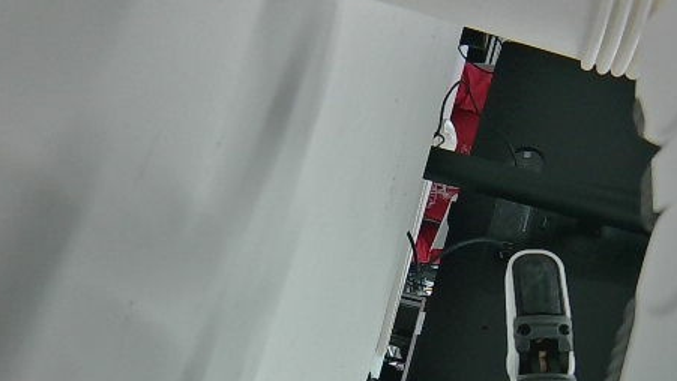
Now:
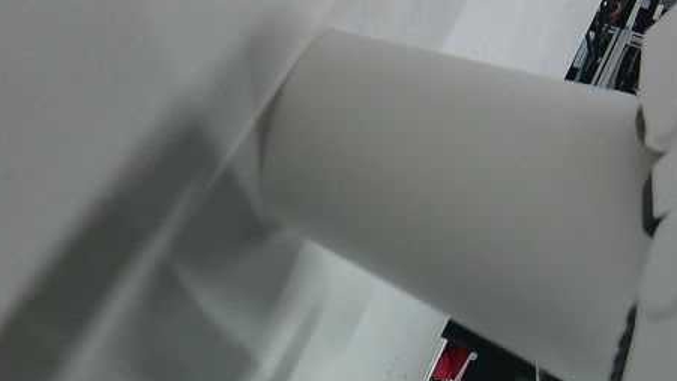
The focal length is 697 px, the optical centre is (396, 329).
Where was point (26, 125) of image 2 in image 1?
out of view
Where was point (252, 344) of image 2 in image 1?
[313, 88]
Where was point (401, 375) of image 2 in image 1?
[401, 188]
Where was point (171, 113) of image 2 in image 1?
out of view
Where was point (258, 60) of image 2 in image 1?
out of view
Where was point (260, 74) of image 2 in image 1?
out of view
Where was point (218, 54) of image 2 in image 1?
out of view
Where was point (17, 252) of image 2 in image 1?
out of view
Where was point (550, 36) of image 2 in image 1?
out of view
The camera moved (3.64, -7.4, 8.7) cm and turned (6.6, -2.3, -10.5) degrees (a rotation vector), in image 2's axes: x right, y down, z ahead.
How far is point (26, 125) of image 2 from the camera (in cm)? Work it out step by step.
In image 1: out of view, so can't triangulate
Estimated depth ≈ 10.1 cm
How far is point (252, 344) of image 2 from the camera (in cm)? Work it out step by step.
In image 1: (313, 88)
Lens distortion: small
With the camera's turn undone = (313, 88) rotated by (-6.6, 2.3, 10.5) degrees = (380, 167)
Disparity in y = 167 - 344 = -177 px
Pixels from centre = 167 - 329 = -162 px
Depth = (focal length * move down - pixels from centre * move ahead) / disparity = (697 * (-7.4) - (-162) * 8.7) / (-177) = (-5157.8 - (-1409.4)) / (-177) = -3748.4 / (-177) = 21.2 cm
